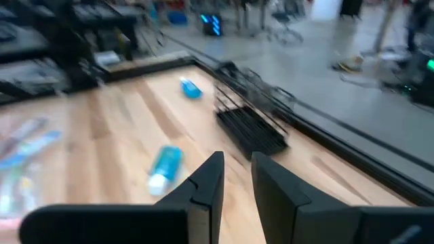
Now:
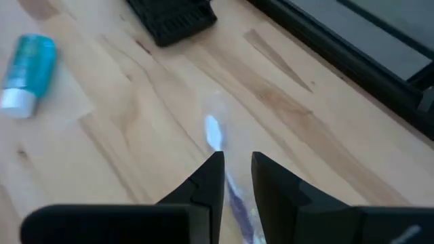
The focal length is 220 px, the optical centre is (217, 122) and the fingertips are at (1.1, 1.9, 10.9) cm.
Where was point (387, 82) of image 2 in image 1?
out of view
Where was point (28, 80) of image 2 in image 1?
[168, 172]
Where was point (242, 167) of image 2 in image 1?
out of view
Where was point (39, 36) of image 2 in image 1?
[175, 147]
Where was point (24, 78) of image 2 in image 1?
[166, 170]
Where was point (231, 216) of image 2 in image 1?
out of view
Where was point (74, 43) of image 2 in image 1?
[192, 153]
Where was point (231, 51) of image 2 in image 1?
[301, 169]
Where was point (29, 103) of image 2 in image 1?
[165, 185]
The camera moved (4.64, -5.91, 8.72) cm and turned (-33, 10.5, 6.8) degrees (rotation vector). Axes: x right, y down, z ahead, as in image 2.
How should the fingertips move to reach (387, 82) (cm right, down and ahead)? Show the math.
Match in image 1: out of view, so can't triangulate
Depth by eye ≈ 21.8 cm
Right of the camera ≈ 17.1 cm
Down from the camera ≈ -4.0 cm
Offset = (right, down, depth) − fingertips = (17.1, -4.0, 21.8) − (1.1, 1.9, 10.9) = (16.0, -5.9, 10.9) cm
Between the fingers? no
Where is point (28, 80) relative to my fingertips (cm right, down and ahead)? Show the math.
Match in image 1: (168, 172)
Lens distortion: small
With the camera's turn undone = (168, 172) rotated by (33, -10.5, -6.8) degrees = (119, 49)
Disparity in x = 119 − 28 = 91 px
Pixels from centre = 119 − 217 = -98 px
Depth = (focal length × move right − pixels from centre × move ahead) / disparity = (220 × 4.64 − (-98) × 8.72) / 91 = (1020.8 − (-854.56)) / 91 = 1875.36 / 91 = 20.6 cm
Right of the camera = (x − centre x) × depth / focal length = (28 − 217) × 20.6 / 220 = -17.7 cm
Down from the camera = (y − centre y) × depth / focal length = (80 − 122) × 20.6 / 220 = -3.9 cm
Offset = (right, down, depth) − fingertips = (-17.7, -3.9, 20.6) − (1.1, 1.9, 10.9) = (-18.8, -5.8, 9.7) cm
Between the fingers? no
